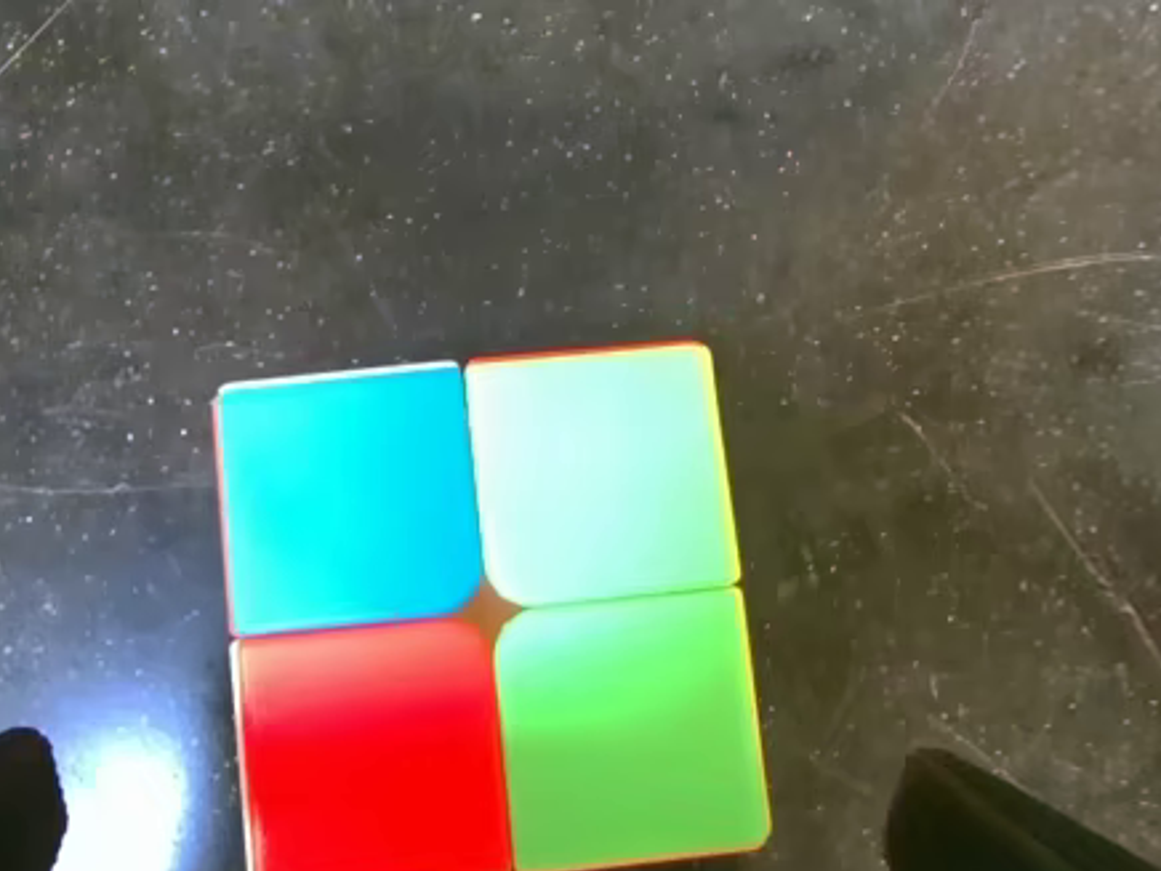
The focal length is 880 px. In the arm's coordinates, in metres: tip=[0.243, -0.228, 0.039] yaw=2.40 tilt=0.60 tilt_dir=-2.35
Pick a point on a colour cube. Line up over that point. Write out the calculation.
Colour cube: at (493, 627)
Spot straight below the gripper: (478, 796)
Error right in the image ≈ 0.000 m
Error up in the image ≈ 0.019 m
Image right, in the arm's axes = (cos(yaw), sin(yaw)) = (cos(2.40), sin(2.40)) = (-0.737, 0.675)
Image up, in the arm's axes = (-sin(yaw), cos(yaw)) = (-0.675, -0.737)
Move = error right * image right + error up * image up = 0.000 * (-0.737, 0.675) + 0.019 * (-0.675, -0.737) = (-0.013, -0.014) m
Target = tip + move = (0.243, -0.228) + (-0.013, -0.014) = (0.230, -0.242) m
Length of the move = sqrt((-0.013)^2 + (-0.014)^2) = 0.019 m
Lined up before the move (within 0.02 m)? 0.019 < 0.02, so yes
